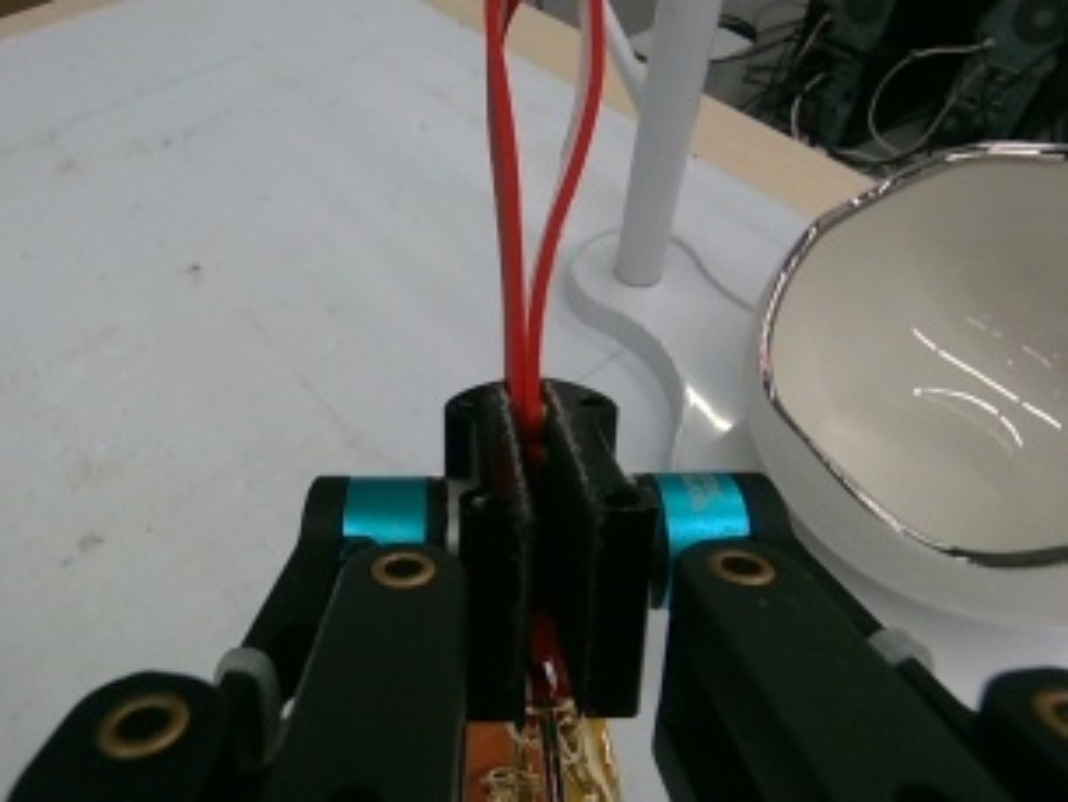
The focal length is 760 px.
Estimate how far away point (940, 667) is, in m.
0.220
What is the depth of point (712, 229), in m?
0.357
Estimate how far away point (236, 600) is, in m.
0.251
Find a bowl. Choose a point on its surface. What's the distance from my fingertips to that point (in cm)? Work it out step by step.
Where the fingertips would meet: at (504, 464), depth ≈ 11.2 cm
Bowl: at (968, 393), depth ≈ 25.5 cm
Ahead = object depth - fingertip depth = 25.5 - 11.2 = 14.3 cm
Right of the fingertips ≈ 16.8 cm
Down from the fingertips ≈ -1.5 cm
Distance = √(ahead² + right² + down²) = √(14.3² + 16.8² + (-1.5)²) = 22.1 cm
